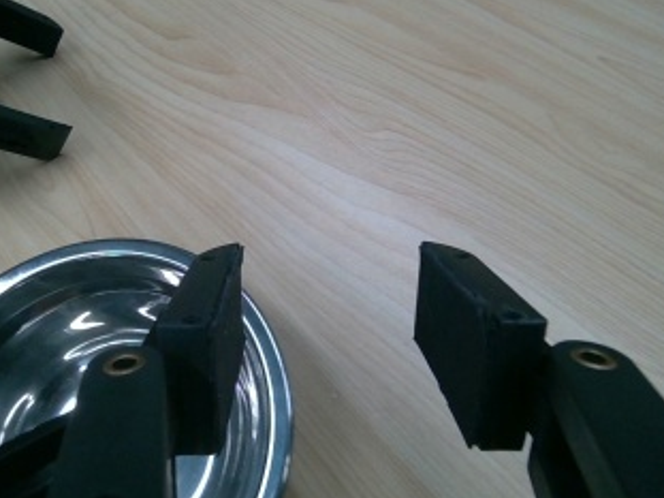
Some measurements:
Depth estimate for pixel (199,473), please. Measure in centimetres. 16.2 centimetres, roughly.
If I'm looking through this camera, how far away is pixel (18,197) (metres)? Looks like 0.237 metres.
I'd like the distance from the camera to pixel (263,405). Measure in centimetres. It's about 14.1 centimetres away.
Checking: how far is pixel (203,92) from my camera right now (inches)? About 10.9 inches.
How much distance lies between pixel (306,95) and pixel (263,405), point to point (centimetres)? approx 19.5 centimetres
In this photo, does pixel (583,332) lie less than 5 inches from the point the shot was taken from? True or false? false
